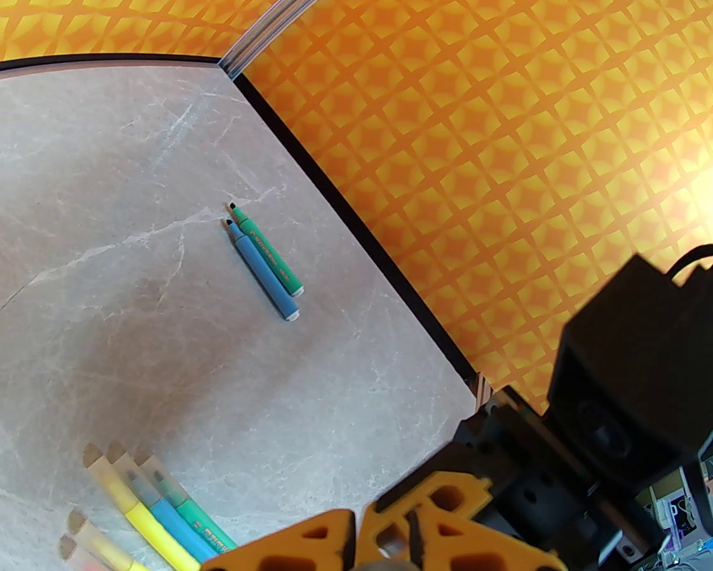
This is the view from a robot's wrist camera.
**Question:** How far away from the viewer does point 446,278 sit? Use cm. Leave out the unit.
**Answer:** 71.8

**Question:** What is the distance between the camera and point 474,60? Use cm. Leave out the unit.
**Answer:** 57.0

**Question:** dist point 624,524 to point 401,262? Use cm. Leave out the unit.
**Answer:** 63.0

